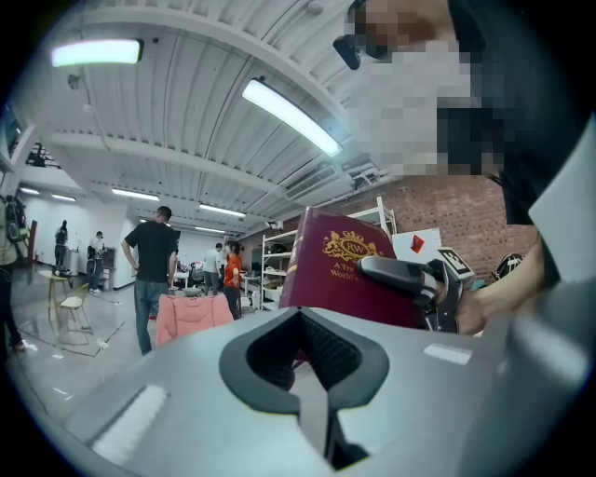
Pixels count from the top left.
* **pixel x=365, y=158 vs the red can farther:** red can not found
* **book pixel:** x=340, y=270
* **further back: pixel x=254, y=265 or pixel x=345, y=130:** pixel x=254, y=265
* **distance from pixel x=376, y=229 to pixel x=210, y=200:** 440 cm
